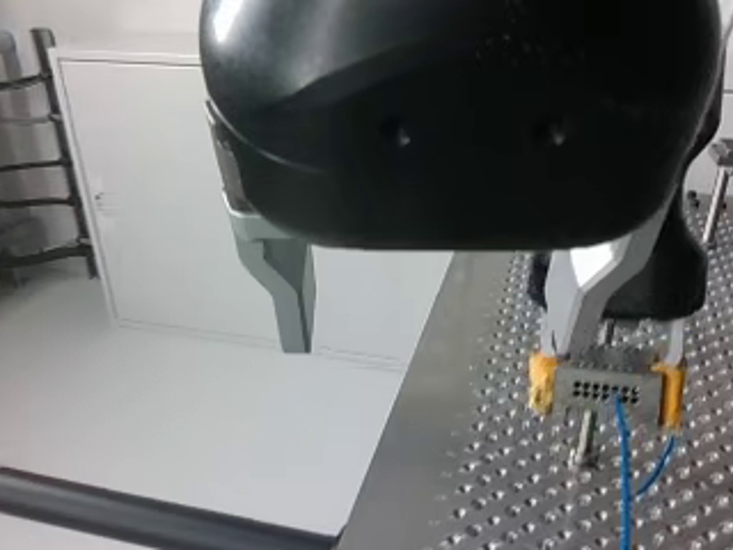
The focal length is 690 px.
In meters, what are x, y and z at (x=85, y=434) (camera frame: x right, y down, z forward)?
(-0.618, 0.351, 1.544)

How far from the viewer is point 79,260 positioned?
2135 millimetres

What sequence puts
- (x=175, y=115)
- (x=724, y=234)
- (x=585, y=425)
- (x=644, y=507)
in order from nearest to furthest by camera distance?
(x=644, y=507) → (x=585, y=425) → (x=724, y=234) → (x=175, y=115)

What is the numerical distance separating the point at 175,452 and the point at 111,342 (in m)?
0.50

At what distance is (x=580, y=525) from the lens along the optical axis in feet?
1.33

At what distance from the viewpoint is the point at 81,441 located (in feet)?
5.00

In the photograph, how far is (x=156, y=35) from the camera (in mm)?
1684

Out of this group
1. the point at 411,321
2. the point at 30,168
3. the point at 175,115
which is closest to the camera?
the point at 175,115

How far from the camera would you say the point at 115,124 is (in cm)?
163.7

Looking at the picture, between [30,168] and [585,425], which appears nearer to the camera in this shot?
[585,425]

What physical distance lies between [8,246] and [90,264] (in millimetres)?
227

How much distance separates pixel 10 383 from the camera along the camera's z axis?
1.70 metres

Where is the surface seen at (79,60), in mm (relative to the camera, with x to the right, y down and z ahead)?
(-641, -477, 1583)

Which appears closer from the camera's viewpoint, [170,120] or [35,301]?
[170,120]

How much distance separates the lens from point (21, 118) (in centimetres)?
190.6

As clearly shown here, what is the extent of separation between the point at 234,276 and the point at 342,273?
27.6 centimetres

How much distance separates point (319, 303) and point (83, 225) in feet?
2.62

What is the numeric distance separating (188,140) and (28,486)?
123.1 cm

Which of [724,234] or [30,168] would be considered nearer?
[724,234]

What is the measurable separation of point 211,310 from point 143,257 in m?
0.22

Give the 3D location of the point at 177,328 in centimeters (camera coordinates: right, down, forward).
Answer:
(-50.7, 14.5, 187.8)

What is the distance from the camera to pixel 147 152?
5.404ft

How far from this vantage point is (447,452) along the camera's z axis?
458mm
